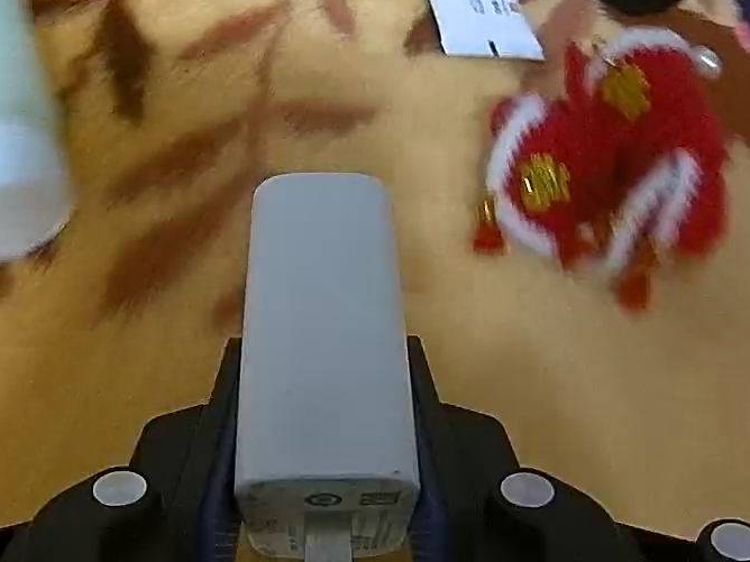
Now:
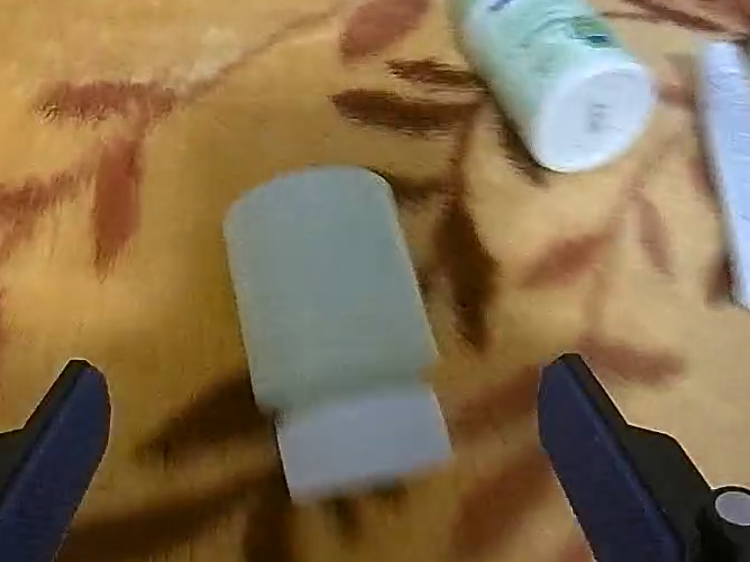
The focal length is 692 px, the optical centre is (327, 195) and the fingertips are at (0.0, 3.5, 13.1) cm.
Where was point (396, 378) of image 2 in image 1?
out of view
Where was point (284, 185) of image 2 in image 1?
out of view
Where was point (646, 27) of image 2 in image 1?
out of view
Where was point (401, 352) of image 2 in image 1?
out of view
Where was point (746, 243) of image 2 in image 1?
out of view
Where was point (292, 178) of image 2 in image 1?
out of view
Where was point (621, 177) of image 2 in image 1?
out of view
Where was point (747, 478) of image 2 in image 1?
[464, 208]
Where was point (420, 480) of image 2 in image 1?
[73, 237]
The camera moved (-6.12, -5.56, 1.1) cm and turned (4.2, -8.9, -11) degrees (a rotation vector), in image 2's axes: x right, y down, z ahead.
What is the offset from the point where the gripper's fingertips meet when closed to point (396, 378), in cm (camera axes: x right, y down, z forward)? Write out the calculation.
Match in image 1: out of view, so can't triangulate
Depth ≈ 13.6 cm
Right of the camera = (x - centre x) · depth / focal length = (396 - 327) · 13.6 / 692 = 1.4 cm
Down from the camera = (y - centre y) · depth / focal length = (378 - 195) · 13.6 / 692 = 3.6 cm
Offset = (right, down, depth) - fingertips = (1.4, 3.6, 13.6) - (0.0, 3.5, 13.1) = (1.4, 0.1, 0.5) cm
Between the fingers? yes
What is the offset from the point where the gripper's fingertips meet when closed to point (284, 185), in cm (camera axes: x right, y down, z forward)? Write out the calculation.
Match in image 1: out of view, so can't triangulate
Depth ≈ 15.3 cm
Right of the camera = (x - centre x) · depth / focal length = (284 - 327) · 15.3 / 692 = -1.0 cm
Down from the camera = (y - centre y) · depth / focal length = (185 - 195) · 15.3 / 692 = -0.2 cm
Offset = (right, down, depth) - fingertips = (-1.0, -0.2, 15.3) - (0.0, 3.5, 13.1) = (-1.0, -3.7, 2.2) cm
Between the fingers? no
